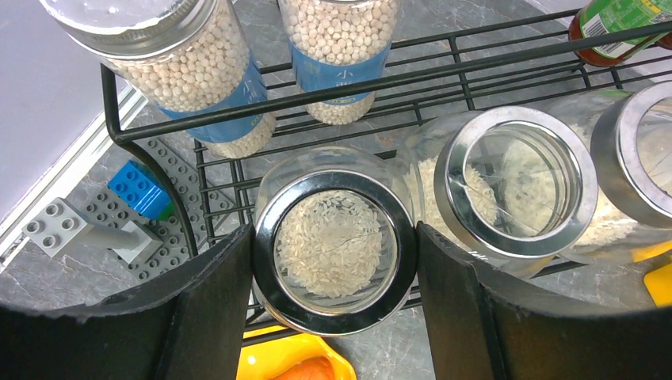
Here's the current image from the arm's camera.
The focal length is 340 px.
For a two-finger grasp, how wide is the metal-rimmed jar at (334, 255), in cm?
6.3 cm
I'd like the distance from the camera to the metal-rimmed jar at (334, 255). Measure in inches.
5.3 in
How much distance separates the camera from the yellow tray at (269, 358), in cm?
35.3 cm
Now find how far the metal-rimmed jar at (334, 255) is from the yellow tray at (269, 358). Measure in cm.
27.4 cm
